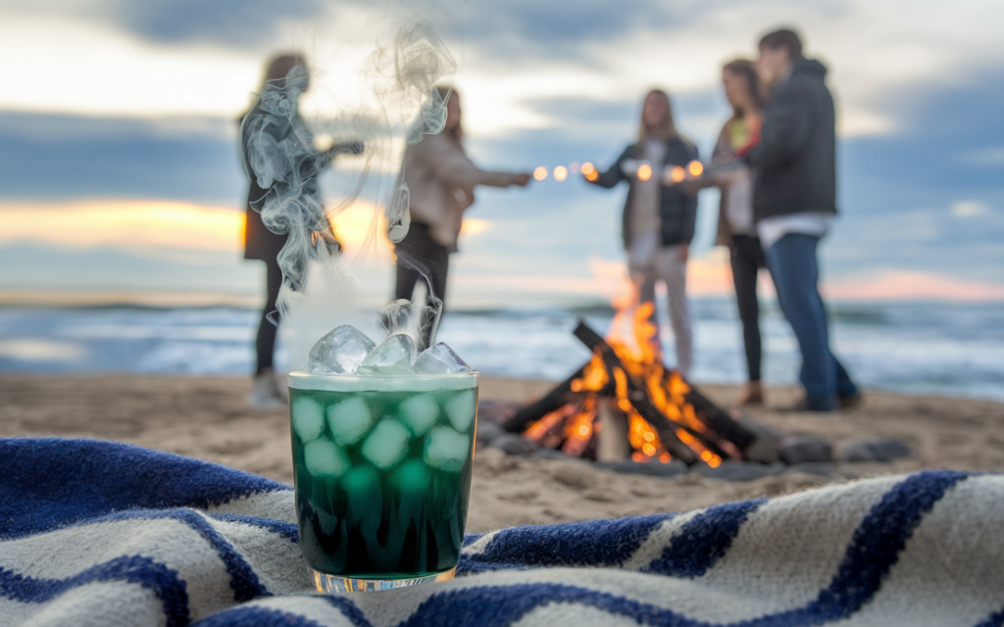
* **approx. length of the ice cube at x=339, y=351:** 30 millimeters.
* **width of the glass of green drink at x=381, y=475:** 78 millimeters.
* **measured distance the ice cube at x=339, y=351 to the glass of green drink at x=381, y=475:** 59 millimeters.
